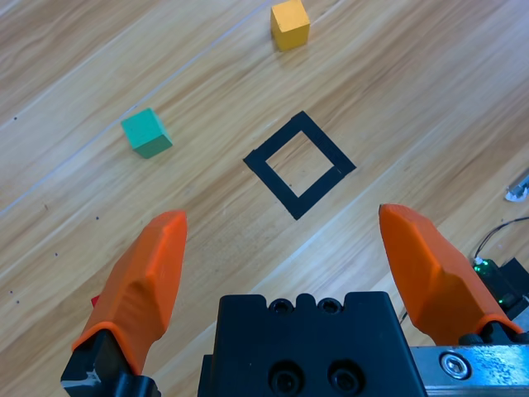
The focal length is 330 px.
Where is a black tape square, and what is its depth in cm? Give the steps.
Location: (302, 123)
Endpoints: (273, 135), (326, 193)
Span in the image = √((326 − 273)² + (193 − 135)²) = 79 px
Real span ≈ 10.1 cm
Distance from the camera = focal length × real span / span in the image = 330 × 10.1 / 79 = 42.2 cm
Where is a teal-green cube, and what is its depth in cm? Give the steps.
Location: (147, 136)
Endpoints: (136, 114), (156, 154)
Span in the image = √((156 − 136)² + (154 − 114)²) = 45 px
Real span ≈ 5.3 cm
Distance from the camera = focal length × real span / span in the image = 330 × 5.3 / 45 = 38.9 cm
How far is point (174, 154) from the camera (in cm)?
42.1
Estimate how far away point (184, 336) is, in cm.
38.3
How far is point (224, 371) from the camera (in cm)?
6.4
